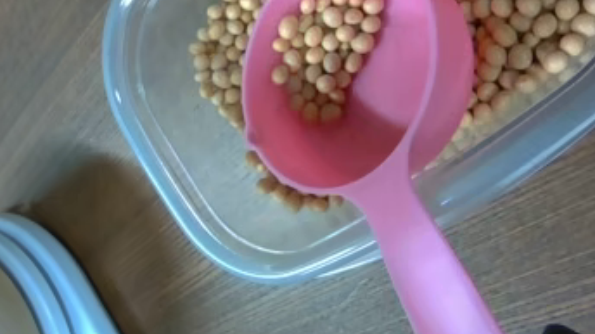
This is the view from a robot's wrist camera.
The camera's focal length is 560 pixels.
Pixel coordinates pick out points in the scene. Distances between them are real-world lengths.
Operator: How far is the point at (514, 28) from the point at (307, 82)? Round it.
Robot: The distance is about 7 cm.
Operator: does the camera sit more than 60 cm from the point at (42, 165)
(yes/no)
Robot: No
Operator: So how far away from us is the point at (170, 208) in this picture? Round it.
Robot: 19 cm, roughly.
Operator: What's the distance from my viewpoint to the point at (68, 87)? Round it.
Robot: That's 32 cm.
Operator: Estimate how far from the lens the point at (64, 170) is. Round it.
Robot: Close to 34 cm.
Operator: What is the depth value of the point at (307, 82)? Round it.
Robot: The camera is 20 cm from the point at (307, 82).
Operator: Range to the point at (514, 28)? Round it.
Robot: It's 16 cm away.
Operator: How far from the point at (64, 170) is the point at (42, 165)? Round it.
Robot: About 2 cm.
